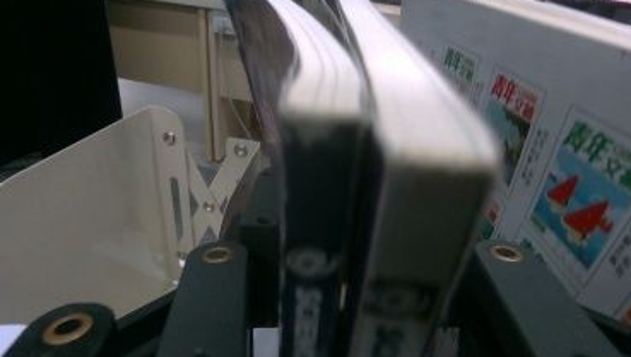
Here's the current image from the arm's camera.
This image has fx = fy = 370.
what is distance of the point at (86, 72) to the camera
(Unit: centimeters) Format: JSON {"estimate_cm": 118.2}
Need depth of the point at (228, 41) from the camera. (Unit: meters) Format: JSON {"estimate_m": 1.400}
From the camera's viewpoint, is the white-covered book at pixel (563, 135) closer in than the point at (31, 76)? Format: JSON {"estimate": true}
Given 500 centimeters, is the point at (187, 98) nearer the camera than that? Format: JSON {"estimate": true}
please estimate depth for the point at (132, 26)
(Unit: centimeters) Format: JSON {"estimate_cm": 144.7}
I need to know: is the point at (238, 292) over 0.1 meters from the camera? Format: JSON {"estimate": false}
